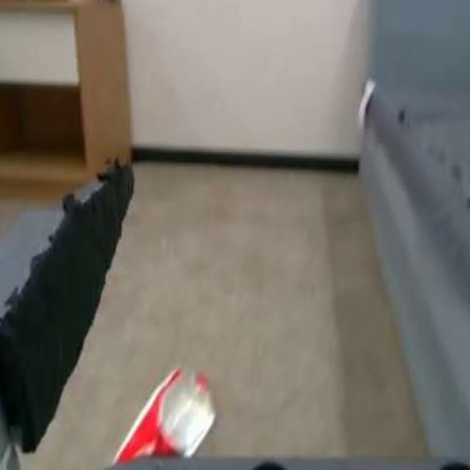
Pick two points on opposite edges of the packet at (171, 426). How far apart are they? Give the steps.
Real span ≈ 10.0 cm
Endpoints: (143, 409), (200, 444)
Span in the image = √((200 − 143)² + (444 − 409)²) = 67 px
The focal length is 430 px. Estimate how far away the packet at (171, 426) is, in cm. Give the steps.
Distance from the camera = focal length × real span ÷ span in the image = 430 × 10.0 ÷ 67 = 64.2 cm
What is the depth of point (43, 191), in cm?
125.5
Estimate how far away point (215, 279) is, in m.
0.985
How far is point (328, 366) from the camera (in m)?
0.779
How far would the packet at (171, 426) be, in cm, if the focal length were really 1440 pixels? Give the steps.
Distance from the camera = focal length × real span ÷ span in the image = 1440 × 10.0 ÷ 67 = 214.9 cm
